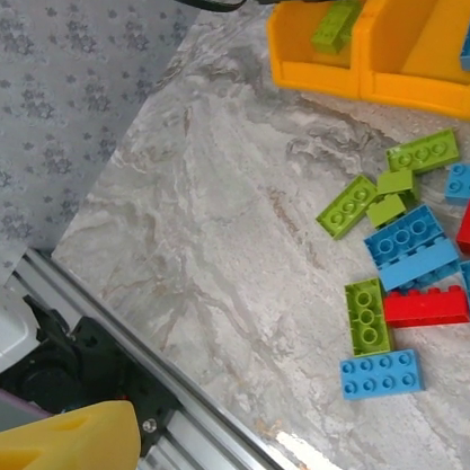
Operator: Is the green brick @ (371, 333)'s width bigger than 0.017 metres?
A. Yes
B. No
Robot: A.
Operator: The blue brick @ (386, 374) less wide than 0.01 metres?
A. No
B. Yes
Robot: A.
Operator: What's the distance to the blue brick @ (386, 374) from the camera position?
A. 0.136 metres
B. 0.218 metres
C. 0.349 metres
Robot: C.
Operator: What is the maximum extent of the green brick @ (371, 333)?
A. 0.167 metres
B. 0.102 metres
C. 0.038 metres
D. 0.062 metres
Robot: D.
